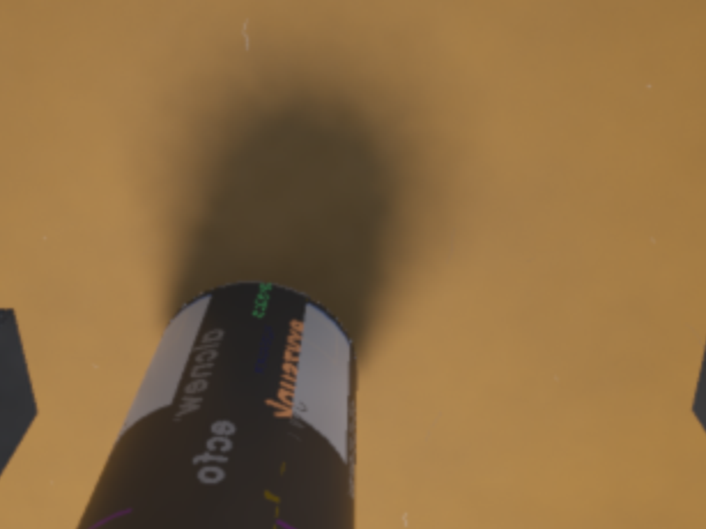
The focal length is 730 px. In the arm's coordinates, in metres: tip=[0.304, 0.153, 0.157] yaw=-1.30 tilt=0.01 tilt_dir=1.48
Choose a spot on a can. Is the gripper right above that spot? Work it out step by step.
Can: at (217, 514)
Where the gripper would land: (363, 106)
Gap right in the picture: about -0.030 m
Gap up in the picture: about -0.056 m
Picture right, in the arm's axes = (cos(yaw), sin(yaw)) = (cos(-1.30), sin(-1.30)) = (0.267, -0.964)
Picture up, in the arm's axes = (-sin(yaw), cos(yaw)) = (0.964, 0.267)
Move = gap right * picture right + gap up * picture up = -0.030 * (0.267, -0.964) + (-0.056) * (0.964, 0.267) = (-0.062, 0.014) m
New position = tip + move = (0.304, 0.153) + (-0.062, 0.014) = (0.242, 0.167) m
Length of the move = sqrt((-0.062)^2 + 0.014^2) = 0.064 m
Lined up (within 0.02 m)? 0.064 >= 0.02, so no
